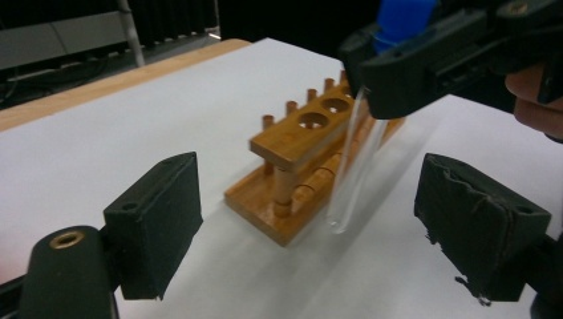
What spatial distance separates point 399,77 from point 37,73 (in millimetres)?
2287

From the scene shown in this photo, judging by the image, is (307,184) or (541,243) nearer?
(541,243)

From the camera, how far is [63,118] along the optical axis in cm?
33.9

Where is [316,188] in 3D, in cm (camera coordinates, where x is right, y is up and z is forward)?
(3.0, -2.4, 25.0)

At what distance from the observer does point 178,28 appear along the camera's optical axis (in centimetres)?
223.4

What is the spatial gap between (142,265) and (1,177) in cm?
29.7

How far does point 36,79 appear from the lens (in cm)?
170.6

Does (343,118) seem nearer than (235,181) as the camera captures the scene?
Yes

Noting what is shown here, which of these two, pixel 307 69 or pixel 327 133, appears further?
pixel 307 69

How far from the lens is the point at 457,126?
0.365 metres

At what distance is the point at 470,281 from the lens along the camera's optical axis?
7.5 cm

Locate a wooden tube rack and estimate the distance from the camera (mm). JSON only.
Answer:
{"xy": [299, 141], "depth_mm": 183}

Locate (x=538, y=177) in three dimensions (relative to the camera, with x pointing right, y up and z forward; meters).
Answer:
(0.268, -0.018, 0.299)

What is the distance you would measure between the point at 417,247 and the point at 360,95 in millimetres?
168

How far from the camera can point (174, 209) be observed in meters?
0.080

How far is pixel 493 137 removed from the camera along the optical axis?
0.352 metres

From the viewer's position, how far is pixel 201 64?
0.477 meters

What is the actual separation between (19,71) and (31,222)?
2.017 meters
